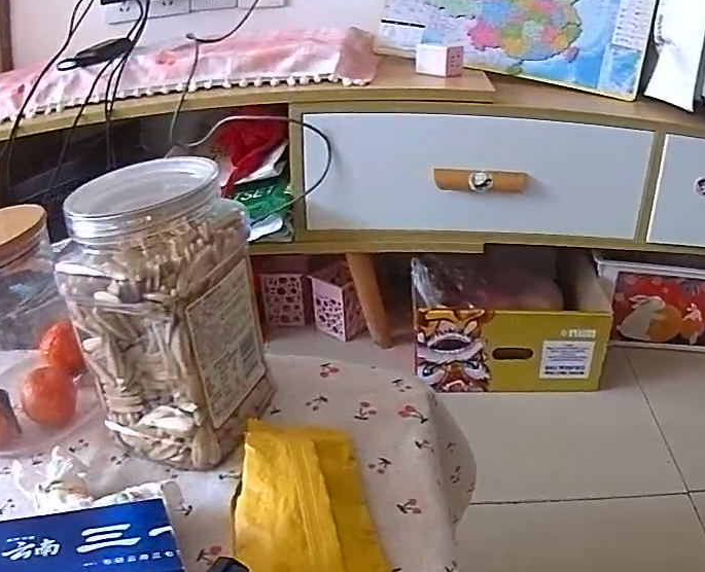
Q: How far back from the lens is pixel [206, 342]?
[A] 21.4 cm
[B] 32.4 cm
A: B
Q: Checking: how far is the low cabinet at [478, 181] from my camera right now?
[A] 83.7 cm
[B] 38.2 cm
A: A
Q: depth from camera for pixel [591, 82]
[A] 22.4 cm
[B] 89.8 cm
[C] 56.5 cm
[D] 35.6 cm
A: B
Q: Give me the direct distance from the low cabinet at [478, 181] to pixel [591, 82].
[A] 26.6 cm
[B] 58.2 cm
[C] 39.4 cm
[D] 18.0 cm
A: A
Q: what is distance of pixel [312, 387] to the camera
[A] 77.4 cm
[B] 288.3 cm
[C] 149.4 cm
[D] 40.1 cm
A: D
Q: So how far is pixel [281, 204] from pixel [254, 252]?
[A] 19.9 cm
[B] 43.7 cm
[C] 9.1 cm
A: C
